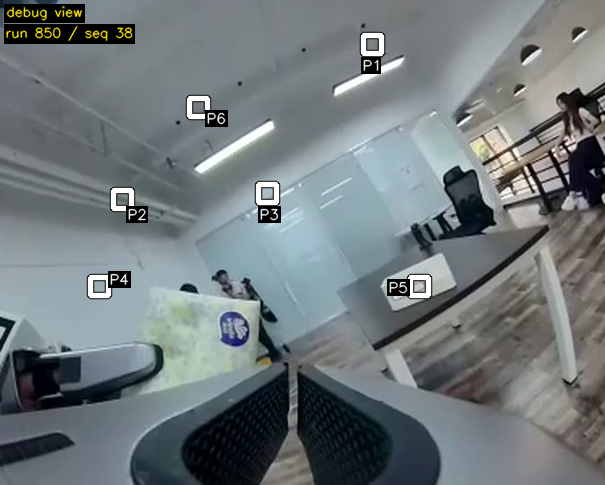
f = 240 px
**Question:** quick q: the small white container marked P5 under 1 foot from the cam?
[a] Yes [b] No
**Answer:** b

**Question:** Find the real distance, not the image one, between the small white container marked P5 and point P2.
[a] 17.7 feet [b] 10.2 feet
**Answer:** b

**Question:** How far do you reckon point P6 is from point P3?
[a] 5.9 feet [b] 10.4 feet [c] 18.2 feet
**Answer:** a

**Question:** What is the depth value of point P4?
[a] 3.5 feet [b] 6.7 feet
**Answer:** b

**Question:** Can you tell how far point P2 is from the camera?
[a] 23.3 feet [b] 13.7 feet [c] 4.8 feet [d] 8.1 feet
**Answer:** d

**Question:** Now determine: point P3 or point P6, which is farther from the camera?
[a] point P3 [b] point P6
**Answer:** a

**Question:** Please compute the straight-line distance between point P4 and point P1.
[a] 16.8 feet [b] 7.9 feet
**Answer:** a

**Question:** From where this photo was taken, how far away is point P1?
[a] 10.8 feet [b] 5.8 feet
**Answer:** a

